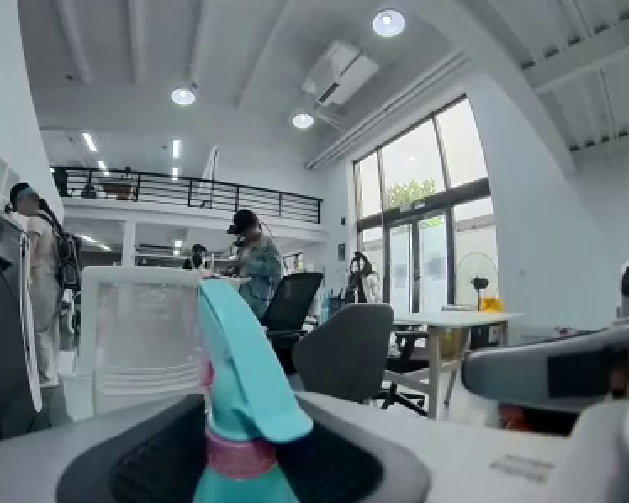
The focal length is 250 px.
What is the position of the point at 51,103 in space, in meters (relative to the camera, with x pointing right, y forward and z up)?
(-5.486, 3.216, 3.567)

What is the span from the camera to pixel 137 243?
16.493 ft

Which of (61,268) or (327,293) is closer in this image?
(61,268)

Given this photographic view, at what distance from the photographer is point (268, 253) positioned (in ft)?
6.03

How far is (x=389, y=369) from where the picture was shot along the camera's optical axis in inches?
58.11

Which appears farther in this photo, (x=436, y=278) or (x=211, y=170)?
(x=211, y=170)

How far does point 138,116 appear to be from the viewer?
4421 mm

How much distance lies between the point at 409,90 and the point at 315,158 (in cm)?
274.2

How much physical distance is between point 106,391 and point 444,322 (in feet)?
4.08

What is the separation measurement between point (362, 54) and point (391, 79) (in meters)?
0.86

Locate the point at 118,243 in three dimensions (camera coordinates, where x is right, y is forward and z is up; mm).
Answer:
(-4402, 4636, 244)

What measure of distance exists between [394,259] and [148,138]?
614.9 centimetres

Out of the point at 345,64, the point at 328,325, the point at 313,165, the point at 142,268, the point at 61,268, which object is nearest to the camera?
the point at 142,268

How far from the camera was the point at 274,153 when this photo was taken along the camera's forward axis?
242.97 inches

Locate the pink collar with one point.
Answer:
(239, 456)

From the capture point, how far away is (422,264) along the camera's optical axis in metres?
4.83

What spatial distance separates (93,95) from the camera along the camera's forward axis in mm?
3749

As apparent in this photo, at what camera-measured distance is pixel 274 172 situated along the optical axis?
6.20 meters
